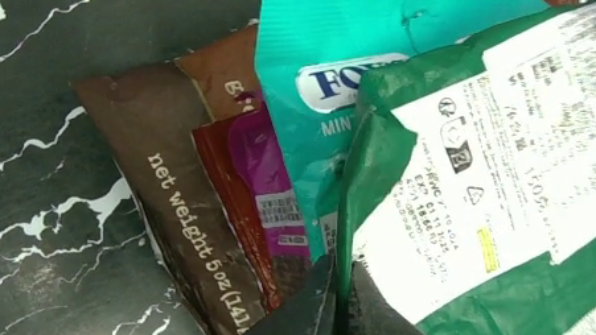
If a flashlight at the teal packet at (317, 71) were aimed straight at the green-and-white packet at (527, 164), which way across the photo would its beam point, left or right?
Answer: right
If I drag the green-and-white packet at (527, 164) straight away from the teal packet at (317, 71), which way does it move in the image, right or left?
Answer: right
In a Cartesian frame with y pointing up over the image, would subtracting the y of the teal packet at (317, 71) from the y of the green-and-white packet at (527, 164) give a negative or positive number?
Answer: negative
After rotating the image 180 degrees, would the teal packet at (317, 71) be shown higher than the green-and-white packet at (527, 164)?
Answer: no
